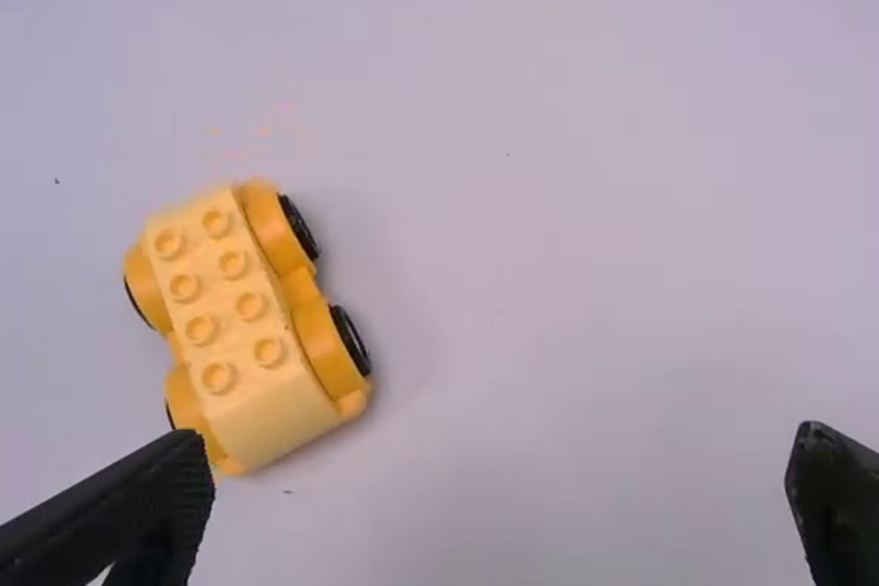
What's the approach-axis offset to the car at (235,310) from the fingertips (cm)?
In the pointing direction, the distance still to close between the jaws and the car at (235,310) is 8.2 cm.
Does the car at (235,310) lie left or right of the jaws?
Relative to my fingers, the car at (235,310) is on my left.
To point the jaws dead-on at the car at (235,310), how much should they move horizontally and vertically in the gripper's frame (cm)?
The sideways and vertical offset from the gripper's axis to the car at (235,310) is 7.8 cm to the left and 2.5 cm down.
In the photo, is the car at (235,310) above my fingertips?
Yes.
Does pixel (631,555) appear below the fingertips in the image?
Yes.
